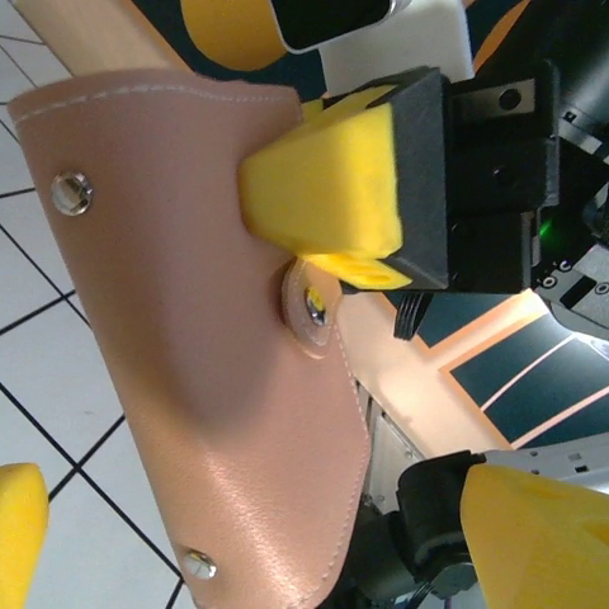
To bring the jaws onto the metal snap stud @ (71, 189) vertically in the wrist view, the gripper should travel 2 inches up.
The sideways correction needed to align the end effector with the metal snap stud @ (71, 189) is 1 inch to the left.
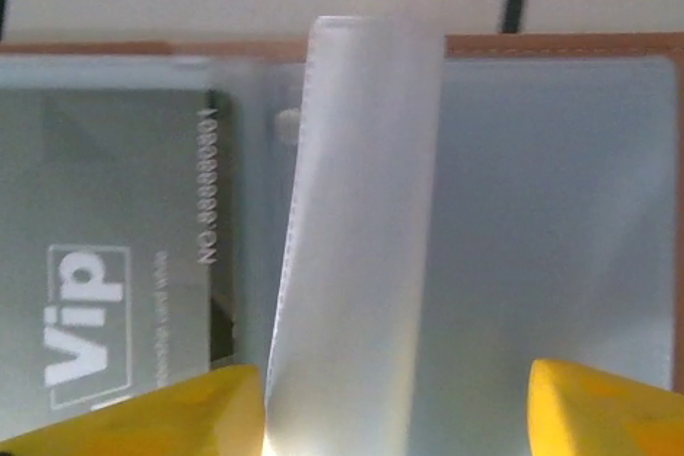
The sideways correction needed to align the end effector with the grey credit card is 2 inches to the left.
